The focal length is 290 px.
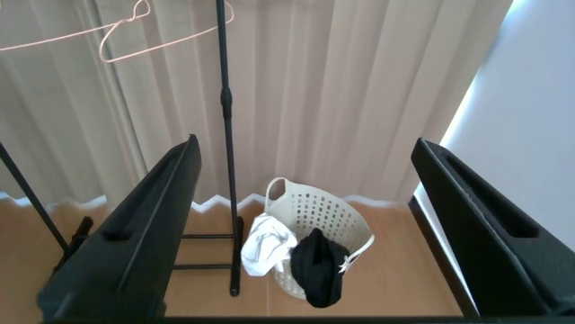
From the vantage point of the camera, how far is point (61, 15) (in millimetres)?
952

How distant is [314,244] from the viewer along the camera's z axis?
103.9 centimetres

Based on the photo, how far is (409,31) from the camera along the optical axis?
1047 millimetres

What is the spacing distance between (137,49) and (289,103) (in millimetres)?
599

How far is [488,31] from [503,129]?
1.178ft

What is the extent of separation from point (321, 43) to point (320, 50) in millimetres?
27

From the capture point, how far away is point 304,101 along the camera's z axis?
48.69 inches

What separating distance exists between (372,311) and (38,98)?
1594 millimetres

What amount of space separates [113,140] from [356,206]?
4.226 ft

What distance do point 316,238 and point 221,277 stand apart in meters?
0.523

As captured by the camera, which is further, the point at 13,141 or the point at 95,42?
the point at 13,141

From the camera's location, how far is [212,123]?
129.1 cm

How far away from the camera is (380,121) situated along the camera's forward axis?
1310 mm

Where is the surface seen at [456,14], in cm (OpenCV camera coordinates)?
(59.6, -51.6, 101.9)

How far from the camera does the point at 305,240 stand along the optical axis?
3.472ft

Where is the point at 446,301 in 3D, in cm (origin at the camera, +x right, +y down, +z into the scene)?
(70.8, 61.8, 128.6)

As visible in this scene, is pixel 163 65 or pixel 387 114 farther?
pixel 387 114

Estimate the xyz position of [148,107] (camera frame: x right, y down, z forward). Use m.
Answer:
(-0.564, -0.223, 1.188)

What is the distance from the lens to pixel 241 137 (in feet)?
4.351

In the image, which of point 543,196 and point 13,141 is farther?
point 13,141

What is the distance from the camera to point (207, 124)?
4.275 ft
